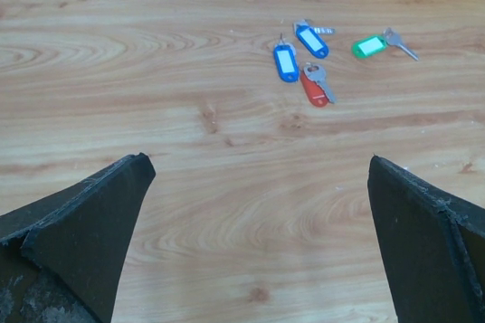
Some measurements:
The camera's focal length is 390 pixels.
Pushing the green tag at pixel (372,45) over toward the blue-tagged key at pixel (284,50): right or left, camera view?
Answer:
Left
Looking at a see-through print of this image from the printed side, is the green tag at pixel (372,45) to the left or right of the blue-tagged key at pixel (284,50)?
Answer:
Right
